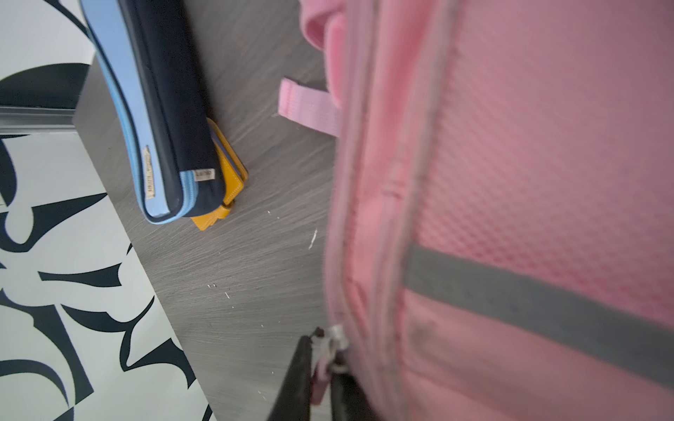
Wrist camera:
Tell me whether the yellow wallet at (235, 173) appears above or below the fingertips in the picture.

Above.

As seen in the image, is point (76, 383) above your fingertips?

Nope.

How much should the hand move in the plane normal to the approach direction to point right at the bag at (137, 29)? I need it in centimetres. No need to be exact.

Left: 15 centimetres, then up: 12 centimetres.

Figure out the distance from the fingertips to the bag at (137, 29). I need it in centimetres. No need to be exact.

About 26 centimetres.

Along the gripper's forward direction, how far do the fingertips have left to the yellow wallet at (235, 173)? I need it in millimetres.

About 164 millimetres.

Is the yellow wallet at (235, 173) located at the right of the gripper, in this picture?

Nope.

